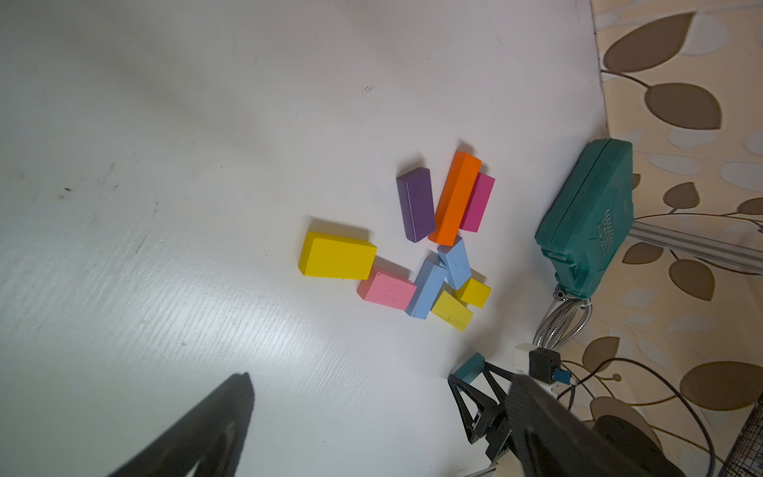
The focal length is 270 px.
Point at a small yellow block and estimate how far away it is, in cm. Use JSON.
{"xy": [335, 257], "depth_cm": 20.9}
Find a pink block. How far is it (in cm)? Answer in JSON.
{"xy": [388, 290], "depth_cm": 25.6}
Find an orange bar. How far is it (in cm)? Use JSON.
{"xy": [465, 167], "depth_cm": 26.3}
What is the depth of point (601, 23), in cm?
35.9
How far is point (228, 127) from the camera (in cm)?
15.6
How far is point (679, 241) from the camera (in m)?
0.647
